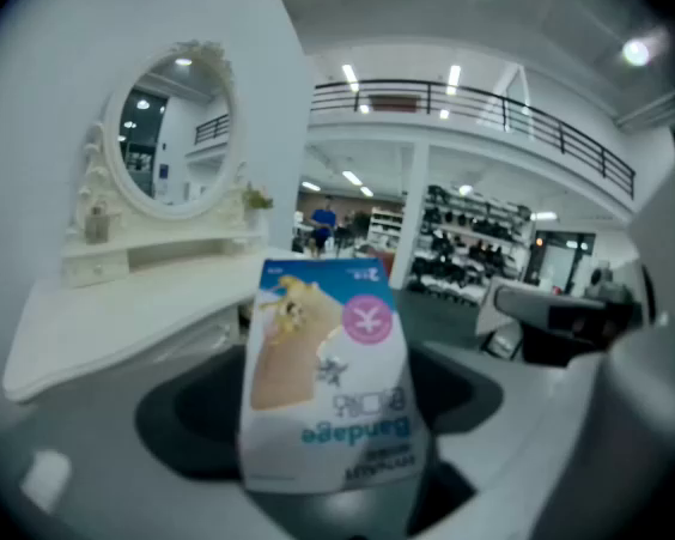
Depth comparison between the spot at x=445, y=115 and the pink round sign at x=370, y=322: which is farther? spot at x=445, y=115
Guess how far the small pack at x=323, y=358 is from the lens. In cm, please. 8.1
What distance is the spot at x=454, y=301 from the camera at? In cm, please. 272.7
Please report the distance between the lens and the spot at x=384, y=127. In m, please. 2.342
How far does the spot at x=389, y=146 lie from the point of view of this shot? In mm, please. 2822
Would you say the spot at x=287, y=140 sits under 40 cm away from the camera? no
